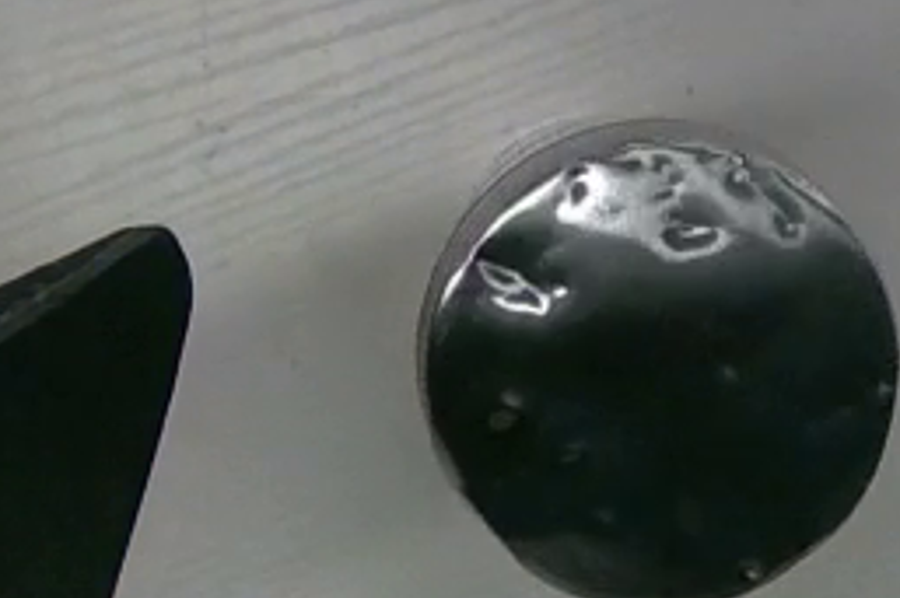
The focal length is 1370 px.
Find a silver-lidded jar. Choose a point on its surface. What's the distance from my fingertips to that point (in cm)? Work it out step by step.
Where the fingertips would meet: pixel (589, 261), depth ~ 14.9 cm
Silver-lidded jar: pixel (660, 326), depth ~ 15.2 cm
Ahead = object depth - fingertip depth = 15.2 - 14.9 = 0.3 cm
Right of the fingertips ~ 0.8 cm
Down from the fingertips ~ 0.8 cm
Total distance = sqrt(ahead**2 + right**2 + down**2) = sqrt(0.3**2 + 0.8**2 + 0.8**2) = 1.2 cm
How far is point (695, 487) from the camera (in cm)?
15.3
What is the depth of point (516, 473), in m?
0.152
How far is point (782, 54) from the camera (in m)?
0.311
